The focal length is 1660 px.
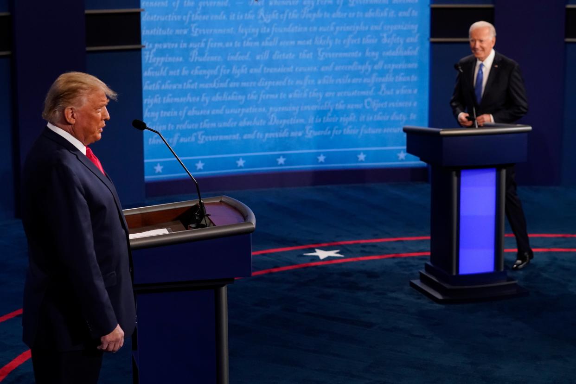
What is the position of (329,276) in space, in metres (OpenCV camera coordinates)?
(0.30, 0.60, 11.94)

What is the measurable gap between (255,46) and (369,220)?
3484 millimetres

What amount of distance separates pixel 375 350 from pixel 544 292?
240 cm

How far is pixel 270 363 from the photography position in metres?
8.58

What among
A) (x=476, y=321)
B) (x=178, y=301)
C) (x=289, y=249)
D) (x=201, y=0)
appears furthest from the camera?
(x=201, y=0)

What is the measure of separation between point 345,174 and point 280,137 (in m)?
0.94

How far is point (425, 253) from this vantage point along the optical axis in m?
13.1

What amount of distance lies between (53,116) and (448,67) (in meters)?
13.9

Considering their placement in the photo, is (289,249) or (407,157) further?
(407,157)

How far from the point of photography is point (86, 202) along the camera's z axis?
194 inches

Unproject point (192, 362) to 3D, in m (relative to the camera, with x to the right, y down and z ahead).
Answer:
(-0.35, 0.63, 6.13)

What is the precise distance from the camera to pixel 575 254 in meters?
13.0

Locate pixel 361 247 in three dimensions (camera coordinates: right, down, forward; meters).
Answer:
(0.61, 0.46, 13.64)

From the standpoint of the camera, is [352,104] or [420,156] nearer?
[420,156]

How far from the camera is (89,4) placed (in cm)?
1636

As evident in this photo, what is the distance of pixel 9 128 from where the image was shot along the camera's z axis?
16.0m

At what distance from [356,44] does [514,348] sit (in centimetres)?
1033

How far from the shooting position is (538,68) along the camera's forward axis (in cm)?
1850

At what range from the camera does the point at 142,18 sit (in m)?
17.4

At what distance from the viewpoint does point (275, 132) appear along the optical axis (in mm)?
18859

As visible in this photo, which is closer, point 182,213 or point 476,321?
point 182,213

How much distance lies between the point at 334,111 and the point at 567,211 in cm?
365

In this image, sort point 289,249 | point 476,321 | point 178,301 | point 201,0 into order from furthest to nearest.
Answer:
point 201,0 > point 289,249 > point 476,321 > point 178,301
